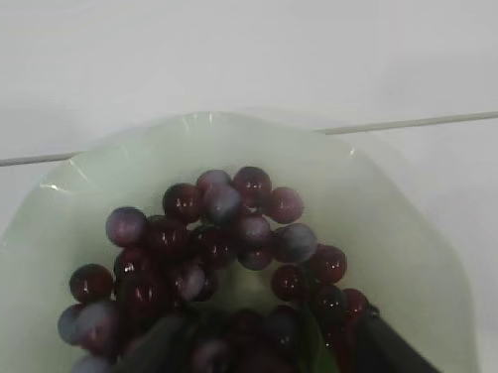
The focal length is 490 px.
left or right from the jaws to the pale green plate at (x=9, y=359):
left
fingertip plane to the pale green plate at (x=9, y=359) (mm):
72
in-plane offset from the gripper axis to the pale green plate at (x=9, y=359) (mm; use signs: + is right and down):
(-110, 56)
